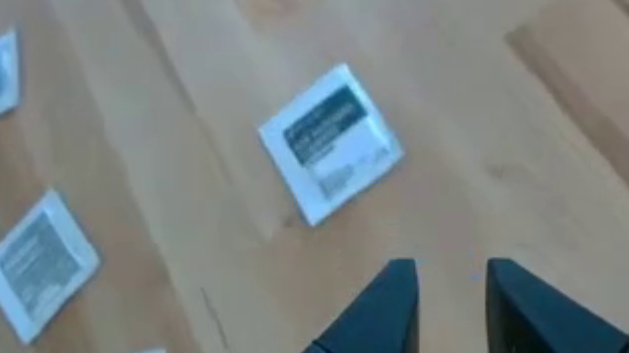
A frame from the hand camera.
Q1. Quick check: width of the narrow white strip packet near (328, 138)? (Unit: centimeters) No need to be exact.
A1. About 5 centimeters, judging by the image.

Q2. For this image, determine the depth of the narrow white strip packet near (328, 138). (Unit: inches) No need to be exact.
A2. I'd estimate 11 inches.

